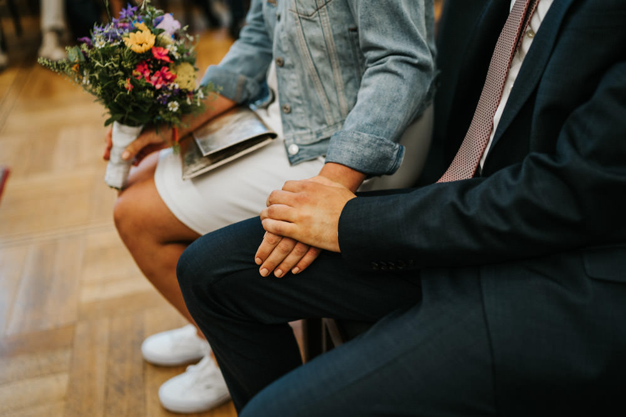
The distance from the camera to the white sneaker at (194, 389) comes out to 1.49 m.
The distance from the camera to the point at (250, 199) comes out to 1.34 m.
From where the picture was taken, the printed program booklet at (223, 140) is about 1.35 m away.
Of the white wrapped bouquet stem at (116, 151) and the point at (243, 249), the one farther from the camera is the white wrapped bouquet stem at (116, 151).
